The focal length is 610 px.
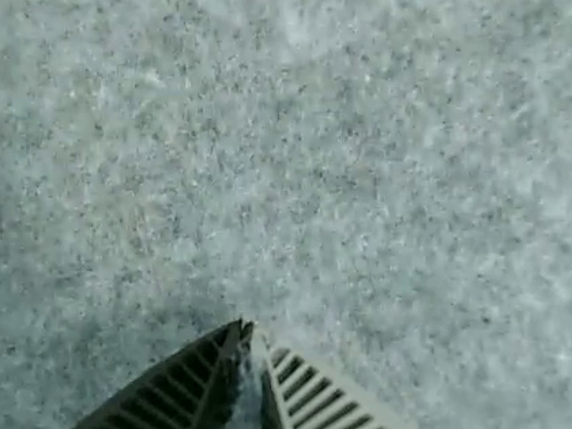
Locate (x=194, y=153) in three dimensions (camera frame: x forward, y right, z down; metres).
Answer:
(0.136, -0.020, -0.013)

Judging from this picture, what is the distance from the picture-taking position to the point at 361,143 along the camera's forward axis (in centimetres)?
13.2

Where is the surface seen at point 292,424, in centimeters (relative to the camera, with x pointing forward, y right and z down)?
(9.4, 0.1, 3.3)

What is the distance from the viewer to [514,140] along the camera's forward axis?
0.420 feet

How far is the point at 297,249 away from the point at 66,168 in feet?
0.18

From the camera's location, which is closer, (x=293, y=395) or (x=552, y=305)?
(x=293, y=395)

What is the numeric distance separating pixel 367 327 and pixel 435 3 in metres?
0.07

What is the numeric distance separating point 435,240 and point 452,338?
0.02m

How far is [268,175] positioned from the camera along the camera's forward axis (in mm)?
134

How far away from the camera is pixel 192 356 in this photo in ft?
0.38

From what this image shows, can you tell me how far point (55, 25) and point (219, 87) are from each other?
0.140ft

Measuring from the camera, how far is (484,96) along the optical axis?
130 millimetres

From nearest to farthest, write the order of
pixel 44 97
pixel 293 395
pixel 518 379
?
pixel 293 395 < pixel 518 379 < pixel 44 97

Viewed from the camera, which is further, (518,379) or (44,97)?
(44,97)

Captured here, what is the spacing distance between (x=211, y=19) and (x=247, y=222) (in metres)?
0.05

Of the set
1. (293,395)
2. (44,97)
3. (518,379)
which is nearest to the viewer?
(293,395)

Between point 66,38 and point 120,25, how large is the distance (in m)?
0.01

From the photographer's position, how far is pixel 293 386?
0.10 metres

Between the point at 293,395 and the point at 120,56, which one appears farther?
the point at 120,56

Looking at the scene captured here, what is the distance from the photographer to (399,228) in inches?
5.08

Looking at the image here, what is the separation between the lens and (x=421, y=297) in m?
0.13

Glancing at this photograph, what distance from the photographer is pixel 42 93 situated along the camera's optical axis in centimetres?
14.3

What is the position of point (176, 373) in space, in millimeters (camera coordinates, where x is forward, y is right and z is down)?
(110, -20, 29)
